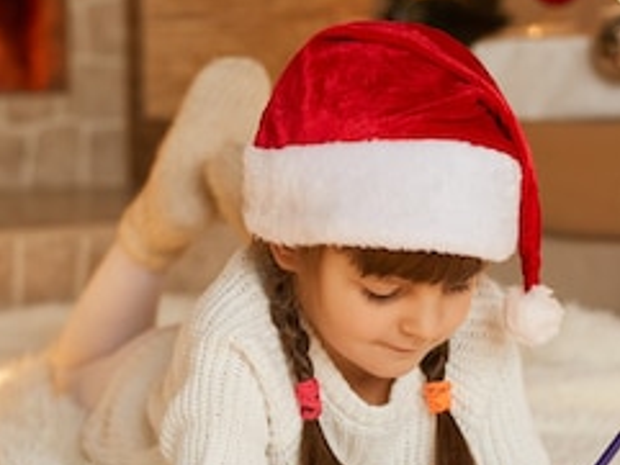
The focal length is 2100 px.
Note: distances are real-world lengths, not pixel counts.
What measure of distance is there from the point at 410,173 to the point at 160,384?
43cm

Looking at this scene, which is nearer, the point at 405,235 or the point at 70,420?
the point at 405,235

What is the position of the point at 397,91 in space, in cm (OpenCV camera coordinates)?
(6, -10, 144)

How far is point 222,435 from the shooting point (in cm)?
151

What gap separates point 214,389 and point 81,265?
52.3 inches

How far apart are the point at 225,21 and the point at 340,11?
0.19 metres

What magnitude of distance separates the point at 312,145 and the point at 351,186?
0.05m

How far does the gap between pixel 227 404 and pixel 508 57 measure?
4.40 ft

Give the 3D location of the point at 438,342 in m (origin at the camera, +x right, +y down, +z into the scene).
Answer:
(0.09, 0.08, 1.50)

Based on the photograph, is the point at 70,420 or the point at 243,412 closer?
the point at 243,412

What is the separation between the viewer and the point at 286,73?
5.00 ft

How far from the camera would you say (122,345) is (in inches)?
82.7

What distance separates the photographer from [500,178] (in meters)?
1.44

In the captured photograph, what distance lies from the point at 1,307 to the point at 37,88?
1.94 ft

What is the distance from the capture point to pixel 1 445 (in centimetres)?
193

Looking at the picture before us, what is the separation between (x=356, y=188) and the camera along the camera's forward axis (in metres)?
1.41

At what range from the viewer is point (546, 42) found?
277 centimetres

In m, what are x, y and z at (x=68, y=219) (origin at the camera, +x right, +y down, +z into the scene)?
(-0.33, -0.02, 2.88)

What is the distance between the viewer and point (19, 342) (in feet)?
8.28

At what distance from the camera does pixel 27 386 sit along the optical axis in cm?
218
